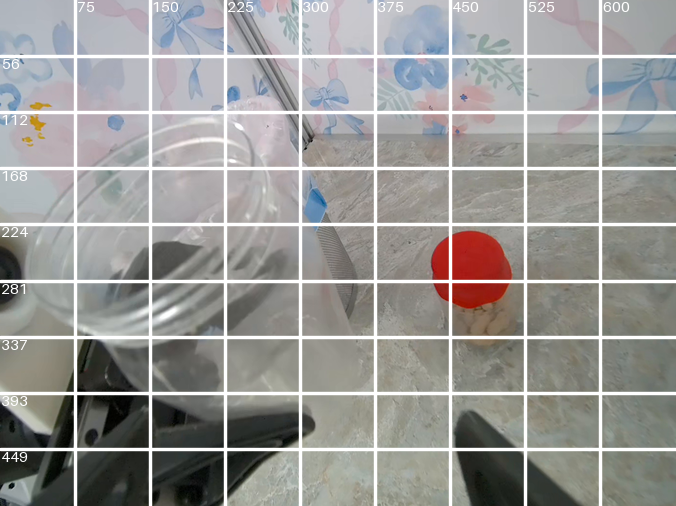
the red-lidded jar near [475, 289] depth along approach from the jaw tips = 19.1 centimetres
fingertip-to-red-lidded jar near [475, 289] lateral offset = Right 15.3 centimetres
